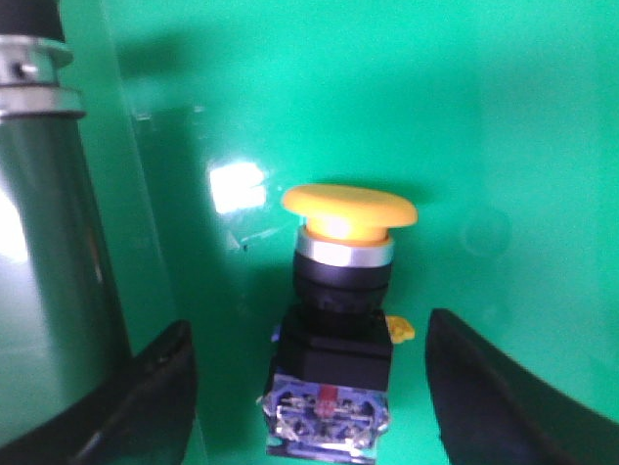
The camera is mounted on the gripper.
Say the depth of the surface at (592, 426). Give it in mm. 69 mm.
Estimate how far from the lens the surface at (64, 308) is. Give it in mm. 98 mm.
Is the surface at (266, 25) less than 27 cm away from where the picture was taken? Yes.
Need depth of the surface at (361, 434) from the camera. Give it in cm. 14.2 cm.
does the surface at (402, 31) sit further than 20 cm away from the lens No.
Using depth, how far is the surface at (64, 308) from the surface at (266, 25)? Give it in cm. 10.5 cm.
